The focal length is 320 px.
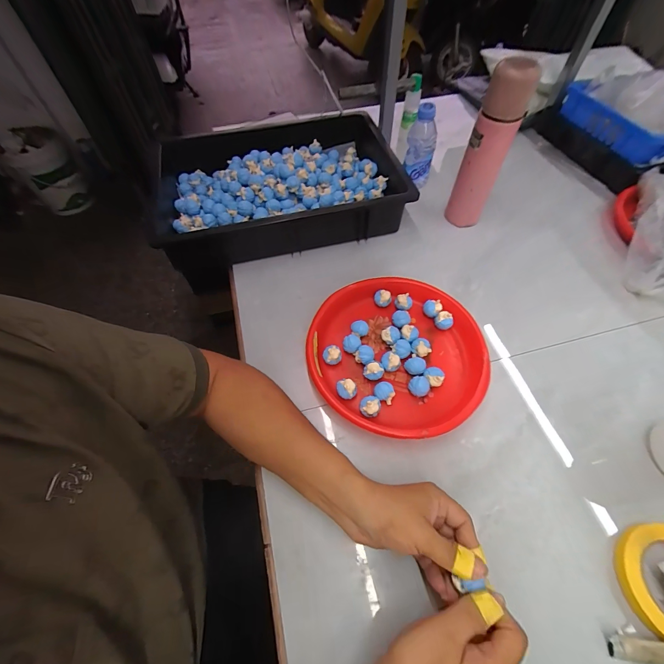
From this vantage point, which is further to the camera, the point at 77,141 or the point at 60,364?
the point at 77,141

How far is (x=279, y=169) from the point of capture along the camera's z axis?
60.7 cm

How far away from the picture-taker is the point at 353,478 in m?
0.335

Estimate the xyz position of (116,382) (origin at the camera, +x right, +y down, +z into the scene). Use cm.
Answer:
(-19.1, 4.5, 28.6)

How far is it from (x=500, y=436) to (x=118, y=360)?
17.82 inches

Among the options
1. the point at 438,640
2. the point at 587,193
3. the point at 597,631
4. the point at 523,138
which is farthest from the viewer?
the point at 523,138

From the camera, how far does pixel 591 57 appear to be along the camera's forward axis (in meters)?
0.764

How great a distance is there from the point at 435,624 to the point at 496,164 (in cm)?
60.7

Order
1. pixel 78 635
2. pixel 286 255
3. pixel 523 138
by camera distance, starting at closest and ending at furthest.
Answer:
pixel 78 635 → pixel 286 255 → pixel 523 138

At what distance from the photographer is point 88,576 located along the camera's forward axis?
0.236m

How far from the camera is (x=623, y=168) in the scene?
63.2 centimetres

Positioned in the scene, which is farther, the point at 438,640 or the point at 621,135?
the point at 621,135

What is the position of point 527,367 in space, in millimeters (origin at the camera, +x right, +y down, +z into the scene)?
(288, 52, 476)

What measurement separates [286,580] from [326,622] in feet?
0.188

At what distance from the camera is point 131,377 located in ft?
0.981

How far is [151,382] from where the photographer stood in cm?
31.9

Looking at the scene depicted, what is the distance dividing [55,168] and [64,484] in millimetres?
1879

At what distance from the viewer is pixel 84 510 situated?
24.3 cm

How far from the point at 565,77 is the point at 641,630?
3.131ft

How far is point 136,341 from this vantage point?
324 millimetres

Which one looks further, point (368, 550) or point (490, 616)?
point (368, 550)

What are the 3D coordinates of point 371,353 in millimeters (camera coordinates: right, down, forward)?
(57, 31, 470)

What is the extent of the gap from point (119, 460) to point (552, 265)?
2.338 feet
